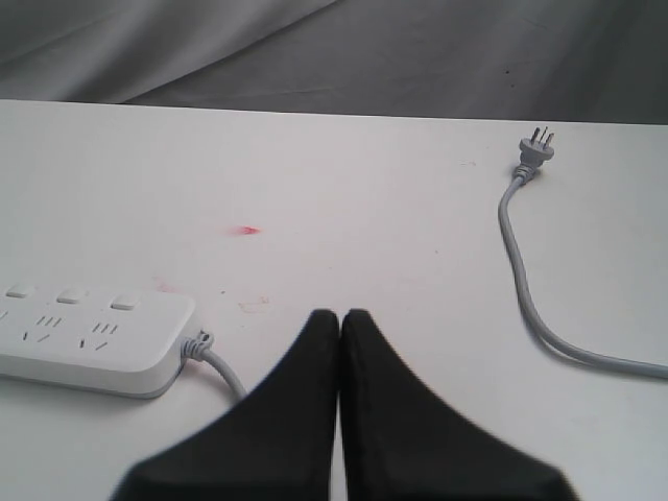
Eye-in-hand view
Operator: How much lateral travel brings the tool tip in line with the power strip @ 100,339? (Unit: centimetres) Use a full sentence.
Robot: With respect to the gripper tips, the lateral displacement of the power strip @ 100,339 is 14.4 cm left.
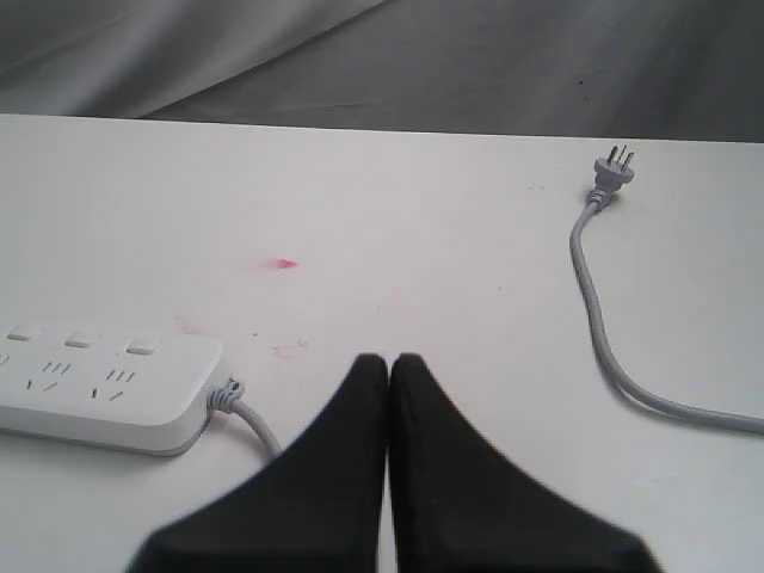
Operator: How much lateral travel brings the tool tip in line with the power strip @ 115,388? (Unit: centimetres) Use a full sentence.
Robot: With respect to the gripper tips, the lateral displacement of the power strip @ 115,388 is 14.4 cm left.
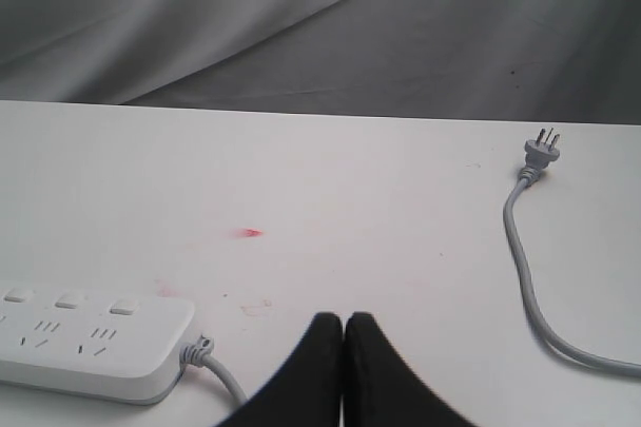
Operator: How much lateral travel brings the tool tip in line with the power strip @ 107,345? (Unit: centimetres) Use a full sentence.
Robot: With respect to the gripper tips, the lateral displacement of the power strip @ 107,345 is 14.0 cm left.
